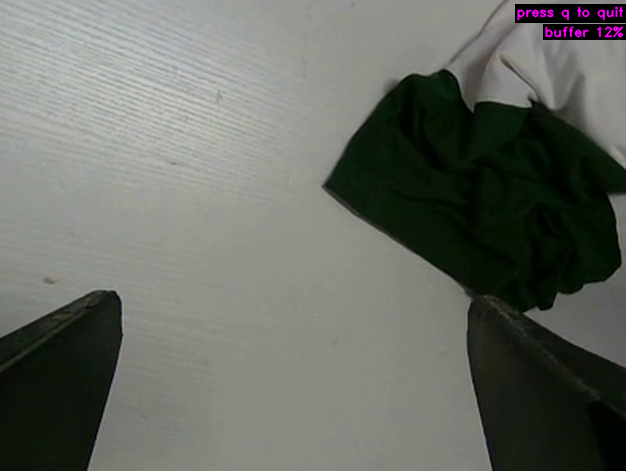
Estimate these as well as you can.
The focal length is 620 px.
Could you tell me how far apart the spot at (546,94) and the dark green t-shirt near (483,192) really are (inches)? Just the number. 3.4
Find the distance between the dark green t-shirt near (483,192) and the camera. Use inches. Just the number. 18.2
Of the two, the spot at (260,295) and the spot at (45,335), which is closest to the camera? spot at (45,335)
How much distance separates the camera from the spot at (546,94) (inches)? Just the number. 18.2
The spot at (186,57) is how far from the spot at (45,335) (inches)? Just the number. 11.9
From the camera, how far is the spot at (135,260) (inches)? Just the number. 15.1
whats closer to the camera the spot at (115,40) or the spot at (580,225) spot at (115,40)
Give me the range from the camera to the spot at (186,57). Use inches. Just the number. 15.2
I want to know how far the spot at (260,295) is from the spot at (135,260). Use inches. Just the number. 3.4
